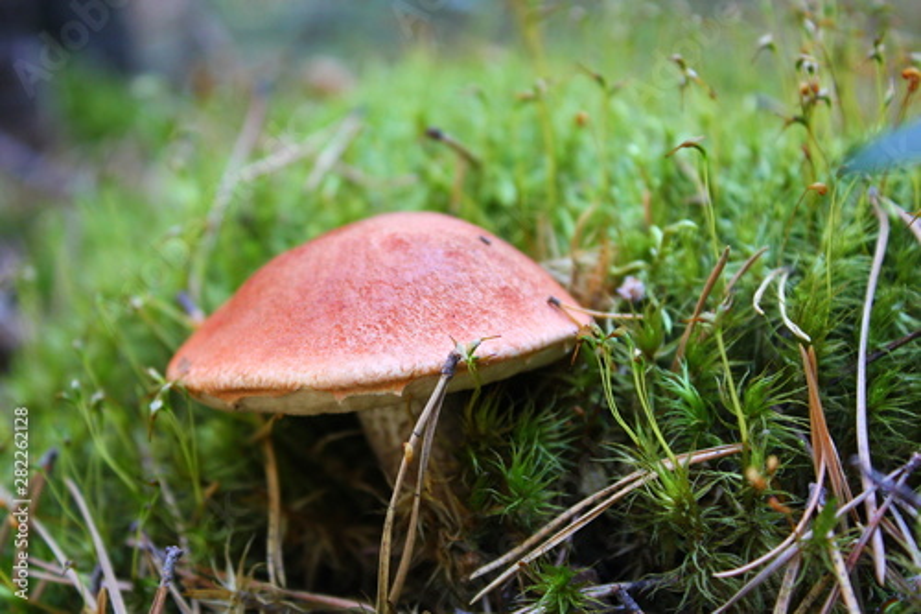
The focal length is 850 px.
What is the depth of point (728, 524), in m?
0.133
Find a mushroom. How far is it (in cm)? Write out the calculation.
Pixel: (374, 323)
Opposite edges: (168, 367), (562, 290)
Size in the image = √((562 − 168)² + (367 − 290)²) = 401 px
Actual size ≈ 6.5 cm
Distance = focal length × actual size ÷ size in the image = 850 × 6.5 ÷ 401 = 13.8 cm
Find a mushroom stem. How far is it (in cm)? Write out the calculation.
Pixel: (400, 430)
Opposite edges: (365, 434), (455, 436)
Size in the image = √((455 − 365)² + (436 − 434)²) = 90 px
Actual size ≈ 1.7 cm
Distance = focal length × actual size ÷ size in the image = 850 × 1.7 ÷ 90 = 16.1 cm
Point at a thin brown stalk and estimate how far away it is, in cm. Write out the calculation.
Pixel: (862, 384)
Opposite edges: (874, 188), (877, 579)
Size in the image = √((877 − 874)² + (579 − 188)²) = 391 px
Actual size ≈ 6.0 cm
Distance = focal length × actual size ÷ size in the image = 850 × 6.0 ÷ 391 = 13.0 cm
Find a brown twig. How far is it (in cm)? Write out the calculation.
Pixel: (398, 484)
Opposite edges: (378, 613), (454, 349)
Size in the image = √((454 − 378)² + (613 − 349)²) = 275 px
Actual size ≈ 4.4 cm
Distance = focal length × actual size ÷ size in the image = 850 × 4.4 ÷ 275 = 13.6 cm
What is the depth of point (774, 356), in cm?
15.0
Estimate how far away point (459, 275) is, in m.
0.143
